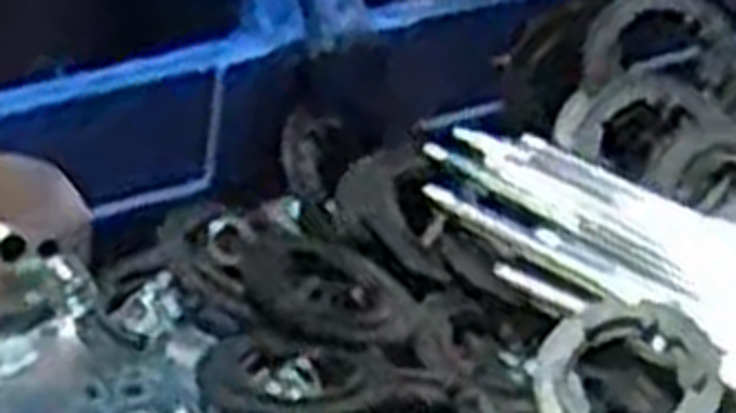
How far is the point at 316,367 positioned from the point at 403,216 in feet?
0.255

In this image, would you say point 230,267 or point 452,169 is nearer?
point 230,267

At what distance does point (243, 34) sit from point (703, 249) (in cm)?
14.0

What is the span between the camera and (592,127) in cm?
53.9

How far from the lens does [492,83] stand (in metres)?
0.537

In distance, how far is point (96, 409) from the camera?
1.388ft

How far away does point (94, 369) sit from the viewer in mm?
446

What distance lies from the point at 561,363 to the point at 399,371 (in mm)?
43

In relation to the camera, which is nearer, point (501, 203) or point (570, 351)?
point (570, 351)

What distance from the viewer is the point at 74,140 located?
467 millimetres

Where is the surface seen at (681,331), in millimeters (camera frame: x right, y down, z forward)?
(82, 33, 454)

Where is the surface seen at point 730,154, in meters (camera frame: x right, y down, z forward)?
(0.109, -0.016, 0.523)

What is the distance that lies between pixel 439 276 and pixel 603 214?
50 mm

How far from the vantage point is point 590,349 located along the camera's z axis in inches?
18.11

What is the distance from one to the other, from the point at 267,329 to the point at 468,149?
100mm

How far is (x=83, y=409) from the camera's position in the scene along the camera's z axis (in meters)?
0.422

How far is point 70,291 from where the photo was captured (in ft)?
1.536

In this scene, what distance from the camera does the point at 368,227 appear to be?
498 mm

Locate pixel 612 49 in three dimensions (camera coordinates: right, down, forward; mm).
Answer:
(76, -49, 544)

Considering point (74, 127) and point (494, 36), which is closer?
point (74, 127)

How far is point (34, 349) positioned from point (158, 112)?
7.0 centimetres
